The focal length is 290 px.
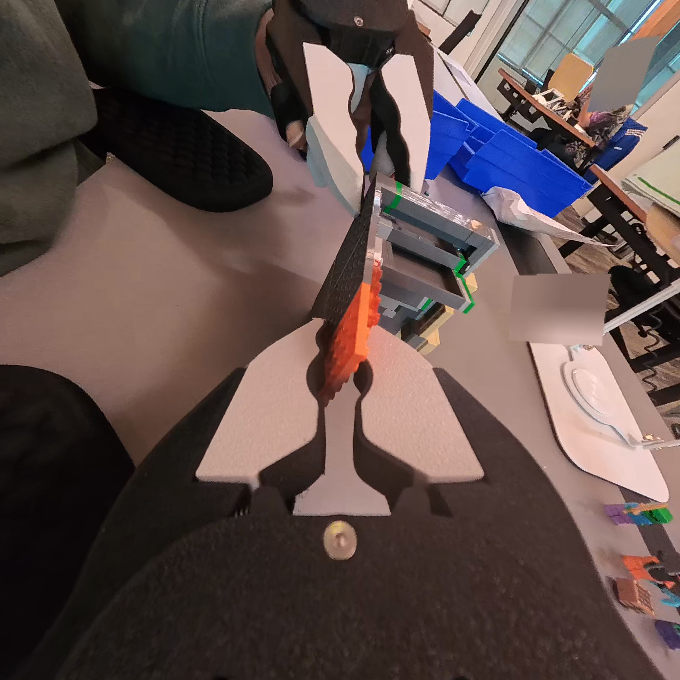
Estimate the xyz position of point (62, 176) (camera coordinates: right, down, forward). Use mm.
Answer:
(-199, -117, 204)

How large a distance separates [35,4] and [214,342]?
0.226 m

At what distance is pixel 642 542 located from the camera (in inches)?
10.67

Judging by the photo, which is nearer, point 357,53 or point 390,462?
point 390,462

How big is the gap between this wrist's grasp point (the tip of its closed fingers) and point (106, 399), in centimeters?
14.0

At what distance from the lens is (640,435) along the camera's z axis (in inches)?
14.33

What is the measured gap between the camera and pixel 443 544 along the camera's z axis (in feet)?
0.161

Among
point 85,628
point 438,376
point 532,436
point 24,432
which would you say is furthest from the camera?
point 532,436

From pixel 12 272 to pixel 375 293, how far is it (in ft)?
0.744

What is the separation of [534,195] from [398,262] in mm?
668

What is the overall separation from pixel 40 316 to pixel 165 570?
20.2 cm

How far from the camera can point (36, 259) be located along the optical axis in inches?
7.34

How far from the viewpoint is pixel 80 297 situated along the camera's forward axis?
0.185 metres

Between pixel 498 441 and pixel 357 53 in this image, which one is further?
pixel 357 53

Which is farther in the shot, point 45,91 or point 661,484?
point 661,484

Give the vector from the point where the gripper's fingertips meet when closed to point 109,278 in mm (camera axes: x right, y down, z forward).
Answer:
(-162, -35, 56)

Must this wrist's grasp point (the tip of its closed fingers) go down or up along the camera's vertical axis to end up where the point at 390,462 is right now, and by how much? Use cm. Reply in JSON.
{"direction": "down", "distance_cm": 3.7}

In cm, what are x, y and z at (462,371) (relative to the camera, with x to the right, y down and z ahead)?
(12.8, 3.3, 29.9)

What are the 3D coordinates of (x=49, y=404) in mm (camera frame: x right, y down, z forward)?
(-139, 31, 137)

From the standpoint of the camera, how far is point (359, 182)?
0.160 metres

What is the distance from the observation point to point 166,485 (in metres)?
0.062

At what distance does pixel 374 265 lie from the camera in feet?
0.434

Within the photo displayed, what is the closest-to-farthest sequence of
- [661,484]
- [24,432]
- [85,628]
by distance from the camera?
1. [85,628]
2. [24,432]
3. [661,484]

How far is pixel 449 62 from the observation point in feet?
4.304

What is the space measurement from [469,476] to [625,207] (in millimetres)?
2456

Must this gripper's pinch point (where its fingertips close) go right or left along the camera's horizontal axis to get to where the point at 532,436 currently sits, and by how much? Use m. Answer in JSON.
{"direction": "right", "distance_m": 0.194}

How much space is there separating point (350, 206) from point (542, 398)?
31.8 centimetres
